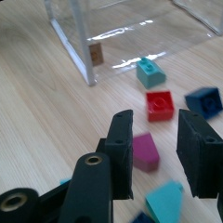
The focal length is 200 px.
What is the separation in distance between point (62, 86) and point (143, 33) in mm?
170

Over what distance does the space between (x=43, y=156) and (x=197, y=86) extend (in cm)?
21.8

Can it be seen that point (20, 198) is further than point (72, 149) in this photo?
No

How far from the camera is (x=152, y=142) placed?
8.08 inches

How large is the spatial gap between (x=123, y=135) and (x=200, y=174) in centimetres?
3.4

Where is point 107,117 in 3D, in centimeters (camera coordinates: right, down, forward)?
(-0.4, 0.8, 25.9)

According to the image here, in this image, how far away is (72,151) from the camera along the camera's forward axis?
0.782 feet

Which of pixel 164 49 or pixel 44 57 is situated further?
pixel 44 57

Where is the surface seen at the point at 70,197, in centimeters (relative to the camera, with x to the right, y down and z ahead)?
(-1.1, 2.3, 5.6)

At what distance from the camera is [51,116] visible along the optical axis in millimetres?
271

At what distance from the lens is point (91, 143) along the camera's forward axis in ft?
0.79

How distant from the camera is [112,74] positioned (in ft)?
0.99

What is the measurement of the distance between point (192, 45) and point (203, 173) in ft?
0.99

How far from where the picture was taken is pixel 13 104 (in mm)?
291

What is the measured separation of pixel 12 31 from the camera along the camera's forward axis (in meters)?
0.40

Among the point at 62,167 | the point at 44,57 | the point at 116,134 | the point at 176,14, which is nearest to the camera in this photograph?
the point at 116,134

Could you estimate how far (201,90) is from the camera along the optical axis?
0.24 metres
